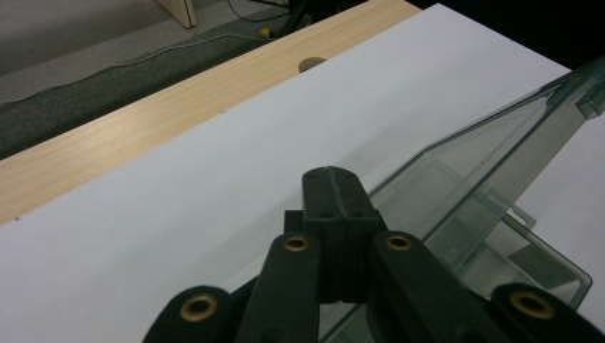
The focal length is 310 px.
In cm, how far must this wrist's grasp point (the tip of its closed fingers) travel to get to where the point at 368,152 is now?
20.9

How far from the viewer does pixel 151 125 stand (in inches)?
13.60

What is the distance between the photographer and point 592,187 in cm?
30.2

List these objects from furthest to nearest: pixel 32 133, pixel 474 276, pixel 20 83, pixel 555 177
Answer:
pixel 20 83
pixel 32 133
pixel 555 177
pixel 474 276

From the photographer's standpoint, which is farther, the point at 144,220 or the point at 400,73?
the point at 400,73

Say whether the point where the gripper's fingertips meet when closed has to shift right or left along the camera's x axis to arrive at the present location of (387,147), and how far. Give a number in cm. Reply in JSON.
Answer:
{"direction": "right", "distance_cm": 7.8}

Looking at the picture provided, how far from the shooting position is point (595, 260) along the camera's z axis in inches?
10.21

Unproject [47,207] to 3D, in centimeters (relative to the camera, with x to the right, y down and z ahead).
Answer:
(-21.5, 3.1, 25.9)

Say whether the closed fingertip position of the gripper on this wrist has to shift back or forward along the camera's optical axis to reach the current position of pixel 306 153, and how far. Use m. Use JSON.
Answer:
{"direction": "forward", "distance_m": 0.194}

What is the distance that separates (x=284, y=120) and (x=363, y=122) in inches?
3.35

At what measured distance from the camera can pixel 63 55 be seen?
136.5 centimetres

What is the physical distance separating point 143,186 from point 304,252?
0.253 m

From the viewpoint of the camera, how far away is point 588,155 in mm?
326

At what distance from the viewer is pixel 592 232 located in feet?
0.900

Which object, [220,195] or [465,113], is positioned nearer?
[220,195]

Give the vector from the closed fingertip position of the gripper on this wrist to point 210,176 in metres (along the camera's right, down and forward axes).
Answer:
(-0.094, -0.003, 0.173)

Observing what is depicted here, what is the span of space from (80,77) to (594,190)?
5.314 feet

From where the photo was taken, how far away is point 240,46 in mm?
1466

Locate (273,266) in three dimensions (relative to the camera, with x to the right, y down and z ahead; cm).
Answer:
(-0.6, 1.9, 6.3)

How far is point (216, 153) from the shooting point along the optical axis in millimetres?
301

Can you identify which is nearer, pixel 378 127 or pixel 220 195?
pixel 220 195

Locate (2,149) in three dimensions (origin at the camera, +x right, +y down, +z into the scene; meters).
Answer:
(-1.045, -0.077, 1.070)

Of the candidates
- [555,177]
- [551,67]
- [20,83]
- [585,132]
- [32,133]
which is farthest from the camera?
[20,83]

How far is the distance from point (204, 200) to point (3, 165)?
0.218 m

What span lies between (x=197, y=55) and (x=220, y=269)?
4.551 ft

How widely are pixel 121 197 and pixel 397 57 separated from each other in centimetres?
35.6

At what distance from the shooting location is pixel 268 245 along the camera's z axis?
252 millimetres
